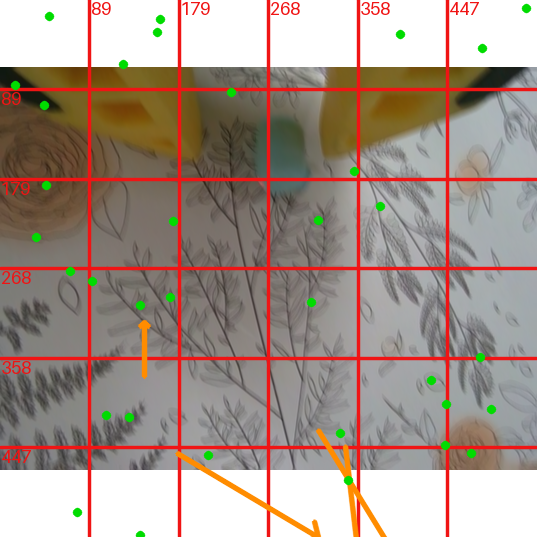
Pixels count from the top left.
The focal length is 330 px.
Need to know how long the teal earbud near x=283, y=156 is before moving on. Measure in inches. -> 0.8
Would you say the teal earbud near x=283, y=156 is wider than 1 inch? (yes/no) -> No.
